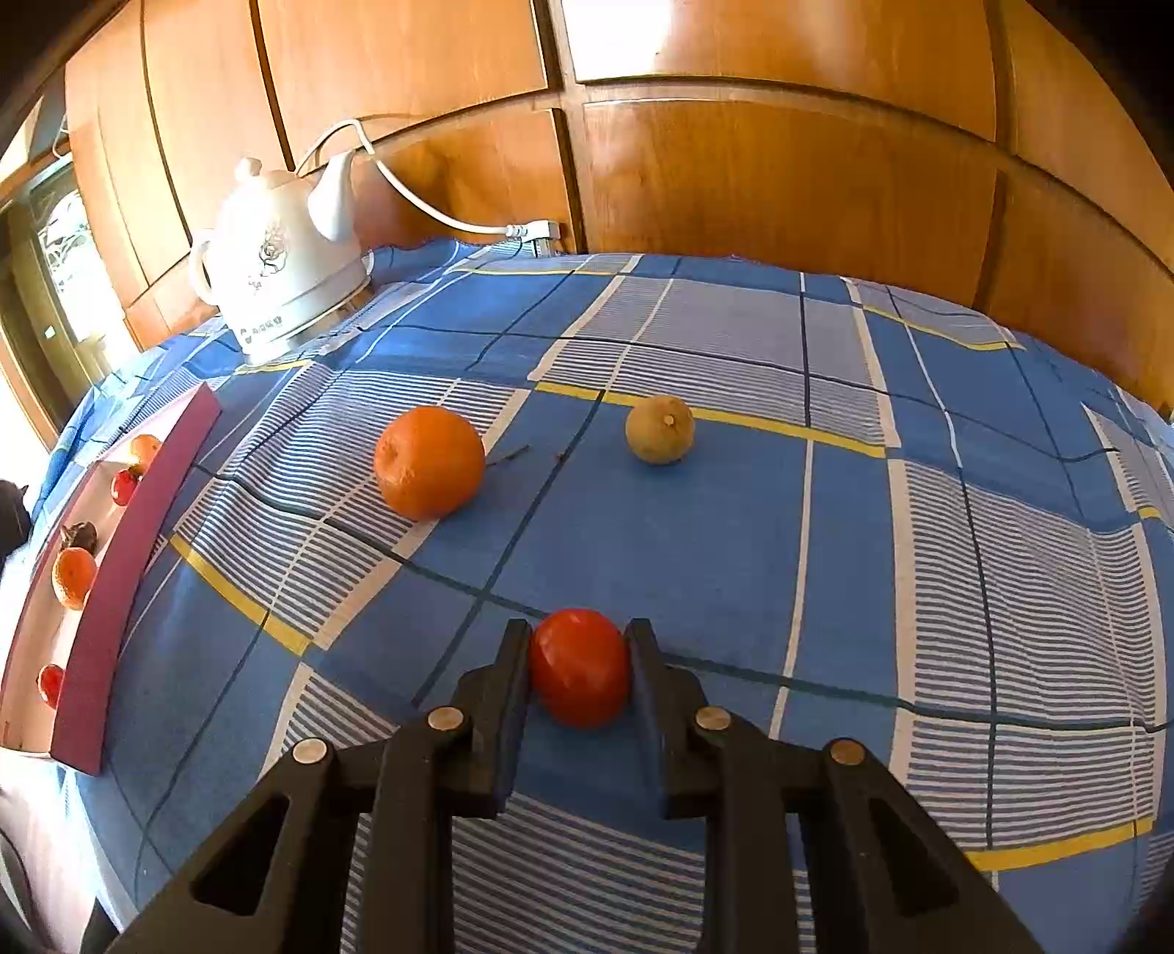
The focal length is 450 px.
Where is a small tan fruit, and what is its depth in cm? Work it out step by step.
Location: (658, 428)
Endpoints: (660, 395), (660, 464)
Size in the image = 464 − 395 = 69 px
Physical size ≈ 2.5 cm
Distance from the camera = focal length × physical size / size in the image = 450 × 2.5 / 69 = 16.3 cm
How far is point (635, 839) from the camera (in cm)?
8.7
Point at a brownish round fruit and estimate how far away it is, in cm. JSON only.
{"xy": [430, 455], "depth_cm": 14.3}
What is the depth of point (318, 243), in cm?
28.2
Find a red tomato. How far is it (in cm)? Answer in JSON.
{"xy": [577, 647], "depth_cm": 10.4}
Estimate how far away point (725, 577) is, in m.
0.134
